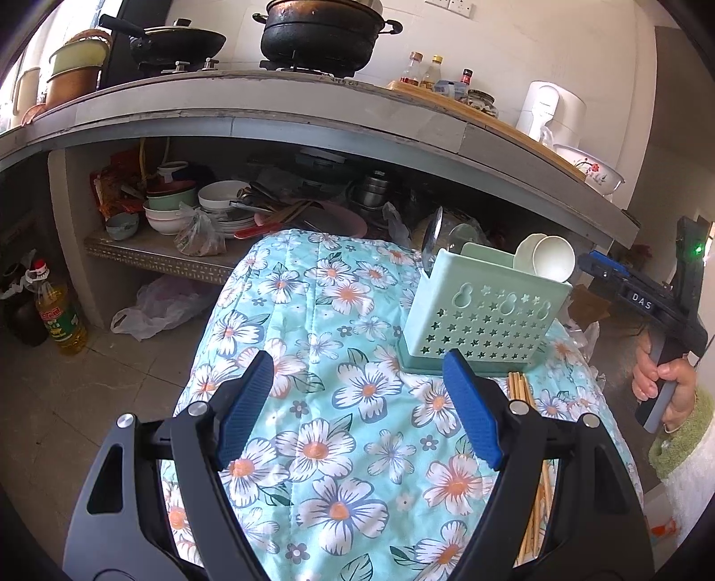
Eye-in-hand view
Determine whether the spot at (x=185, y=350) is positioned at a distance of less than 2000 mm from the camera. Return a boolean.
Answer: true
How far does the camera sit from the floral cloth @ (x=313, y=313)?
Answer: approximately 325 mm
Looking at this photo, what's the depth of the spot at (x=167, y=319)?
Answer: approximately 767 mm
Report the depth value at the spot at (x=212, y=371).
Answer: approximately 235 mm
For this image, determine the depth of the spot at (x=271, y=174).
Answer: approximately 756 mm
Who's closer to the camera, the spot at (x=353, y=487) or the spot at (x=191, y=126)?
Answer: the spot at (x=353, y=487)
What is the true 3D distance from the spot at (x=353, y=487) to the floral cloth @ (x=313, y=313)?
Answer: approximately 203 mm
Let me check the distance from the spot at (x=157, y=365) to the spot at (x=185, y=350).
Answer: approximately 113 mm
